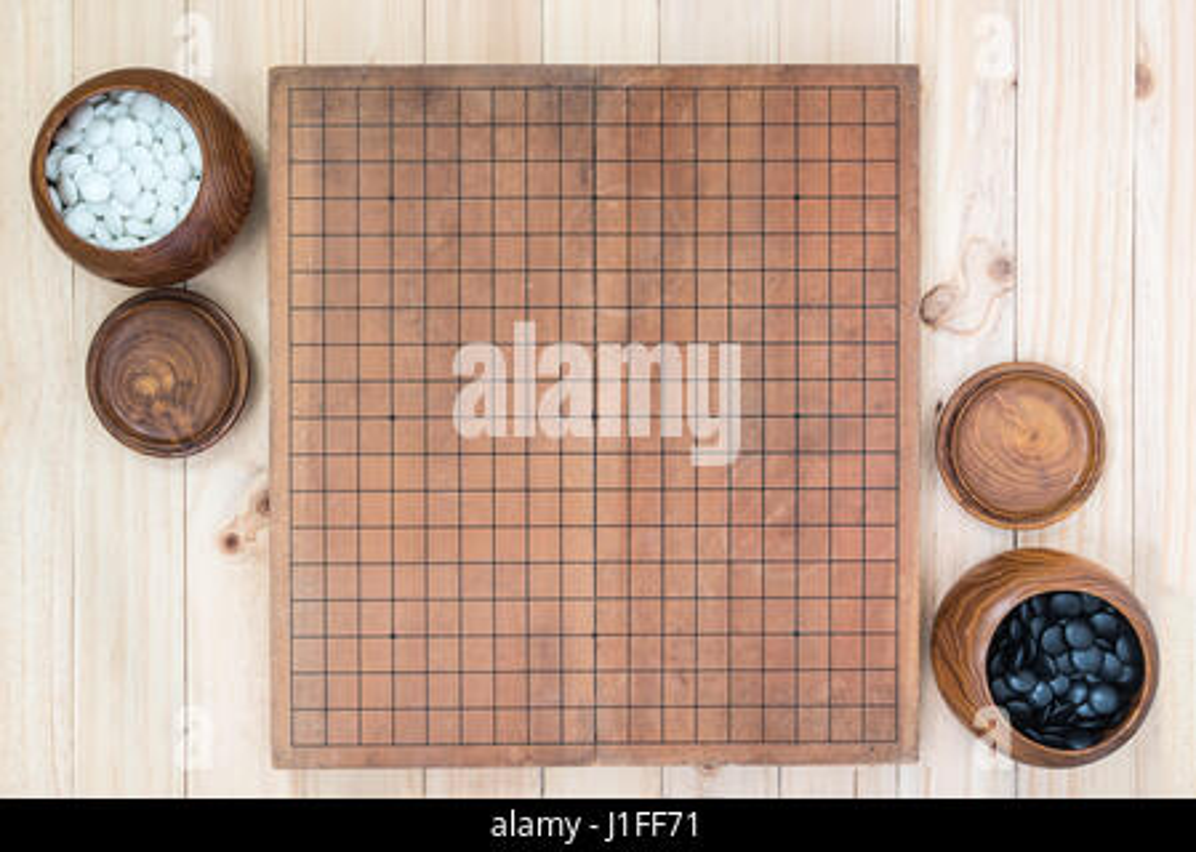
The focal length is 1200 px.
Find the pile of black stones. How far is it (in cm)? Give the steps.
Position in the image: (1064, 669)
Endpoints: (1056, 592), (1074, 749)
Apparent span = √((1074 - 1056)² + (749 - 592)²) = 158 px
Real span ≈ 9.9 cm
Distance = focal length × real span / apparent span = 1200 × 9.9 / 158 = 75.2 cm
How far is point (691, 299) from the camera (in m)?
0.773
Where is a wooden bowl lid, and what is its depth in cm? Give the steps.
Position in the image: (1021, 445)
Endpoints: (938, 445), (1104, 445)
Apparent span = 1104 - 938 = 166 px
Real span ≈ 10.9 cm
Distance = focal length × real span / apparent span = 1200 × 10.9 / 166 = 78.8 cm
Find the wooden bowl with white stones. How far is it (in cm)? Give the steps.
Position in the image: (209, 198)
Endpoints: (145, 286), (177, 75)
Apparent span = √((177 - 145)² + (286 - 75)²) = 213 px
Real span ≈ 13.2 cm
Distance = focal length × real span / apparent span = 1200 × 13.2 / 213 = 74.4 cm
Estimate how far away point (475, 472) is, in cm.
77.4
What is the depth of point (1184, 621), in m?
0.819
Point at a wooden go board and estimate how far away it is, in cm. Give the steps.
Position in the image: (595, 414)
Endpoints: (584, 760), (605, 67)
Apparent span = √((605 - 584)² + (760 - 67)²) = 693 px
Real span ≈ 44.6 cm
Distance = focal length × real span / apparent span = 1200 × 44.6 / 693 = 77.2 cm
